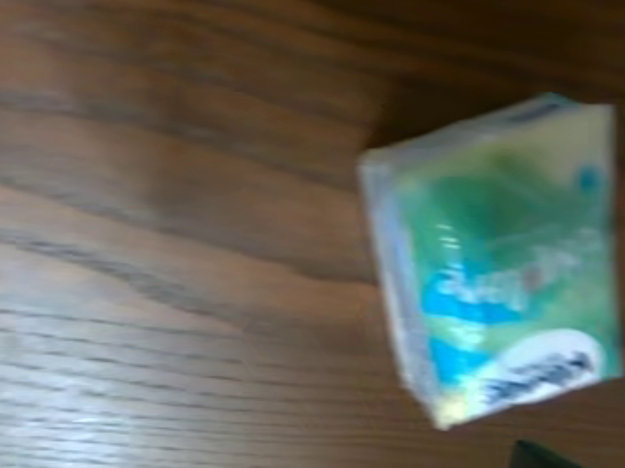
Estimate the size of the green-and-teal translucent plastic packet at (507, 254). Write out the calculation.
Real span ≈ 7.6 cm
Endpoints: (482, 116), (535, 401)
Span in the image = √((535 − 482)² + (401 − 116)²) = 290 px
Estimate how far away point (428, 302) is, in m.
0.14
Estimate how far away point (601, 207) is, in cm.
13.1
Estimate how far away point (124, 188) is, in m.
0.15
